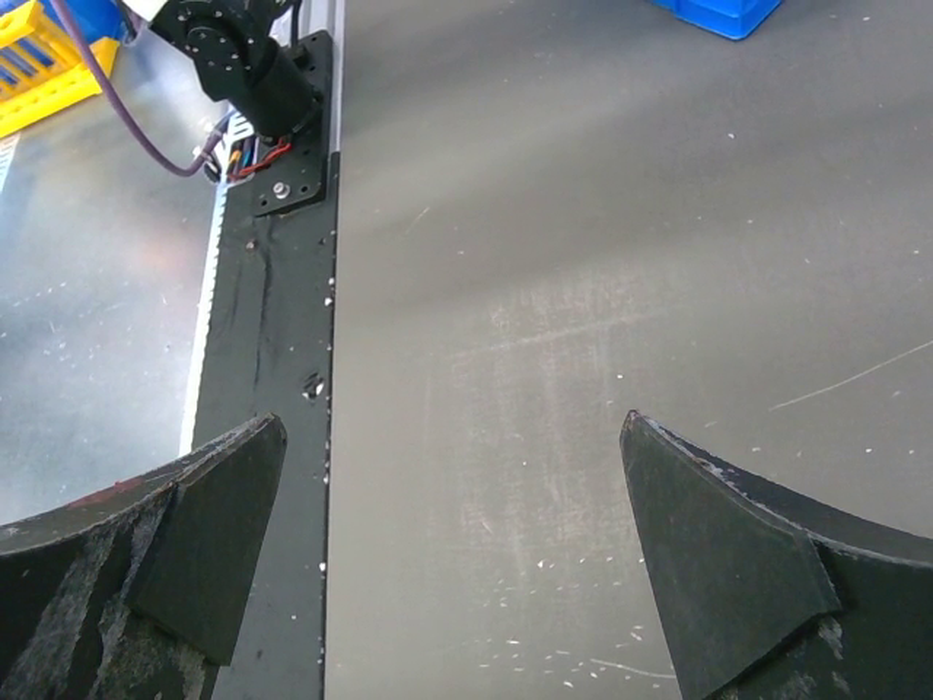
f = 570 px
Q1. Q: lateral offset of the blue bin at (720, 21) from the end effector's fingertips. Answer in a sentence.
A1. The TCP must translate sideways to align with the blue bin at (720, 21), by 0.171 m to the right.

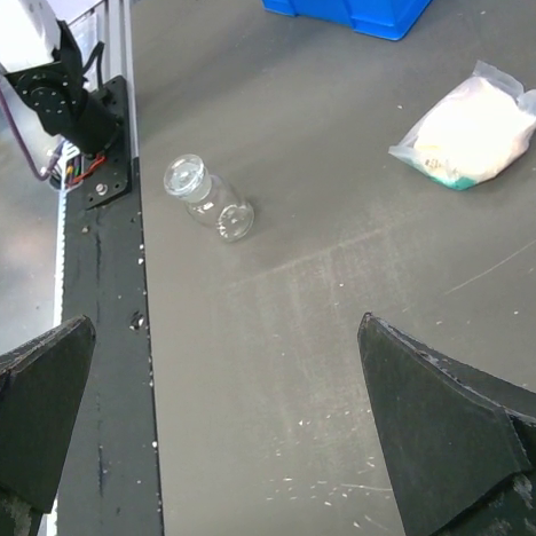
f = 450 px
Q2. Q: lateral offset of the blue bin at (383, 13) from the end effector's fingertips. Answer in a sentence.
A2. The TCP must translate sideways to align with the blue bin at (383, 13), by 0.136 m to the right.

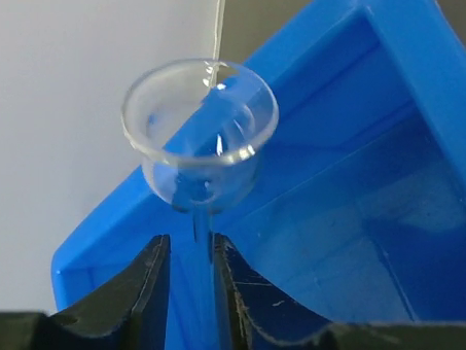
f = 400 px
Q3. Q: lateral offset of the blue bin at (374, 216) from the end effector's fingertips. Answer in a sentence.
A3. The TCP must translate sideways to align with the blue bin at (374, 216), by 0.074 m to the right.

